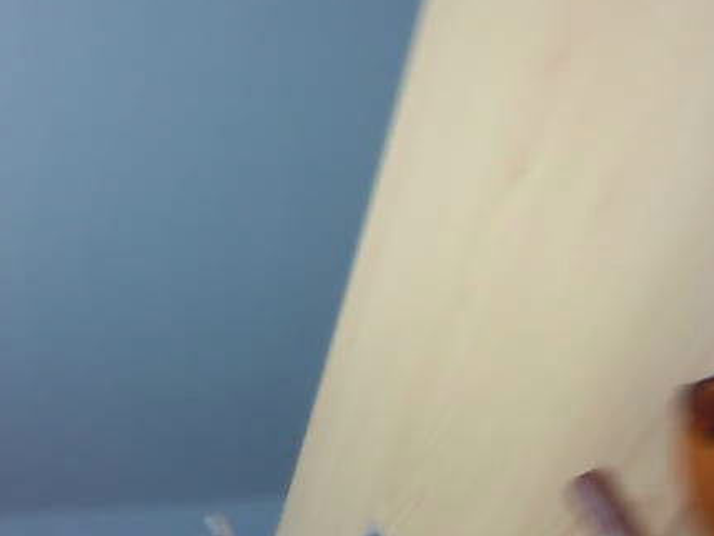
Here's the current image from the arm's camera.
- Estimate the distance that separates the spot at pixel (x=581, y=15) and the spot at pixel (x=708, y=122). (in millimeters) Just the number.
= 107
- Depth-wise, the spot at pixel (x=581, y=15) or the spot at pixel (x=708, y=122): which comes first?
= spot at pixel (x=708, y=122)
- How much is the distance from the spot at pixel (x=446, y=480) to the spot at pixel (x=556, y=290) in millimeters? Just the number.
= 180
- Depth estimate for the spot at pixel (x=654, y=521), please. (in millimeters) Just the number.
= 324
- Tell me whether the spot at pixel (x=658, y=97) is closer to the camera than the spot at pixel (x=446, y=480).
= yes
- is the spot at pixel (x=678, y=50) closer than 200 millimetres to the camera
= no
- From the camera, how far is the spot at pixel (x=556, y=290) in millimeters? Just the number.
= 392
